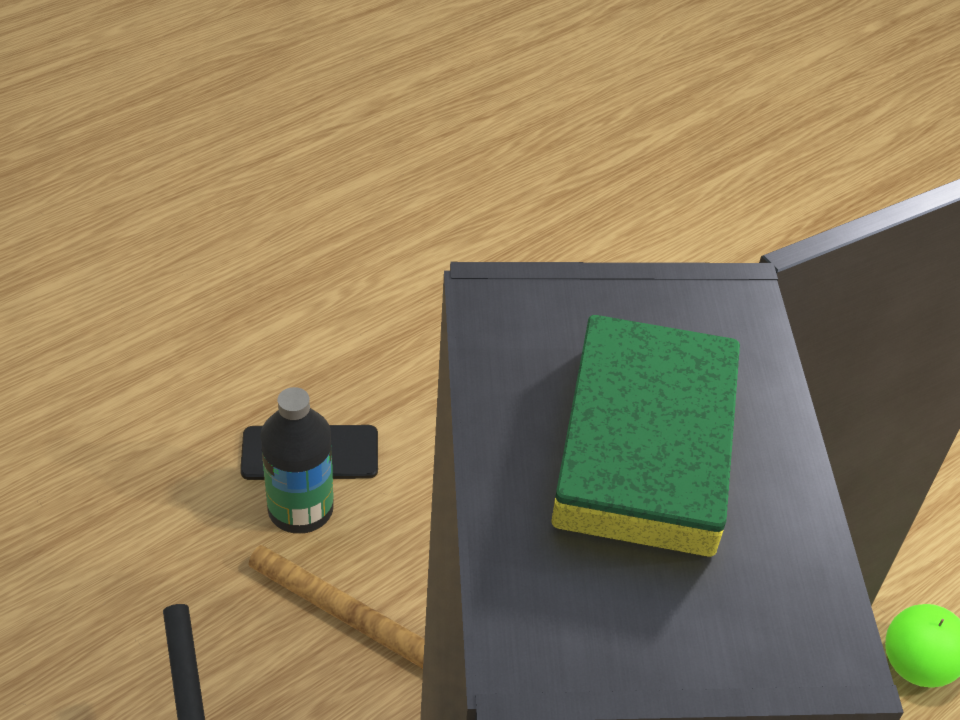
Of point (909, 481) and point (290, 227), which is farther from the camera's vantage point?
point (290, 227)

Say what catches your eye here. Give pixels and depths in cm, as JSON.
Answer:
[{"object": "sponge", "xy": [650, 436], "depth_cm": 59.4}]

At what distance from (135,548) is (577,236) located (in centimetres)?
68.4

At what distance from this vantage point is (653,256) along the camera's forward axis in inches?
67.20

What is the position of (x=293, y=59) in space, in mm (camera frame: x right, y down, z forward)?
(-267, -430, 1944)

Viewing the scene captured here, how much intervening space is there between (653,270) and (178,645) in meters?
0.628

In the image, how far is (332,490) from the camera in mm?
1389

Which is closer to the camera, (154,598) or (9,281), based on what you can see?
(154,598)

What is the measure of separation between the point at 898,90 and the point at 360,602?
45.85 inches

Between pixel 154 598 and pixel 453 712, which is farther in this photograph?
pixel 154 598

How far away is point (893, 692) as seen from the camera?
543mm

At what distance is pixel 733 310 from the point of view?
0.685 metres

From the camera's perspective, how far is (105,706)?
49.26 inches

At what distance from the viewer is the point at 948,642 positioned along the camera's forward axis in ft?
4.160

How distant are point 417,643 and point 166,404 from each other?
16.49 inches

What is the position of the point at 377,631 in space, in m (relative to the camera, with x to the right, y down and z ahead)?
(-0.098, 0.259, 1.296)

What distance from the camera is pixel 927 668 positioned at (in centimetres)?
126.9

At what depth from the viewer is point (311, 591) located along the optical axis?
132.0 centimetres
